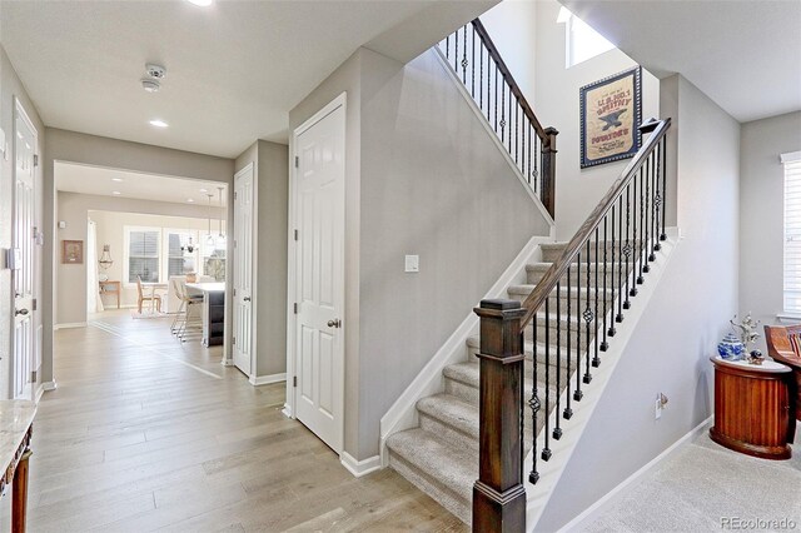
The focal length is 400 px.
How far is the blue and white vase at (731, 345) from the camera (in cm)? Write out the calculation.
Endpoints: (717, 347), (744, 347)
Actual span ~ 20.8 cm
Span in pixels = 744 - 717 = 27 px
Depth = focal length * actual span / span in pixels = 400 * 20.8 / 27 = 308.1 cm
